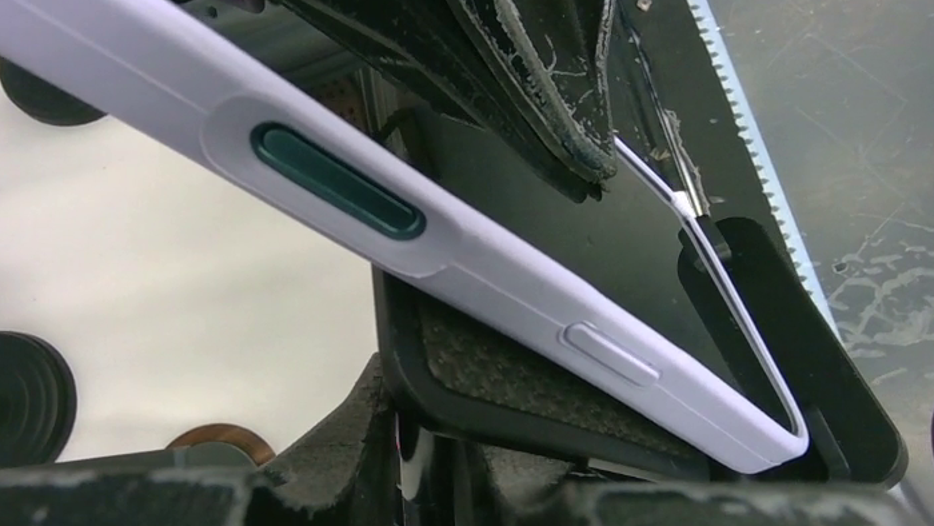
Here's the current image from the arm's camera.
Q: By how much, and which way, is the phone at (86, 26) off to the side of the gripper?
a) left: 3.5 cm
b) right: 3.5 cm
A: a
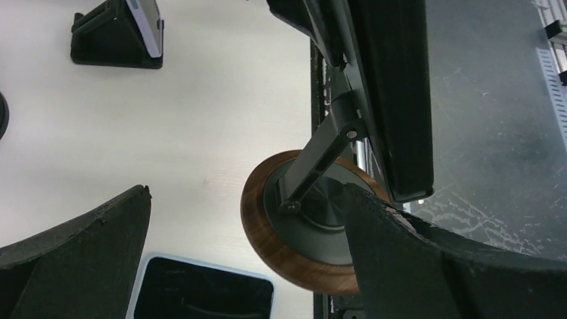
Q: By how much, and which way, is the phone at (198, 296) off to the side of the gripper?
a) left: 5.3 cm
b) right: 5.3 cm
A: a
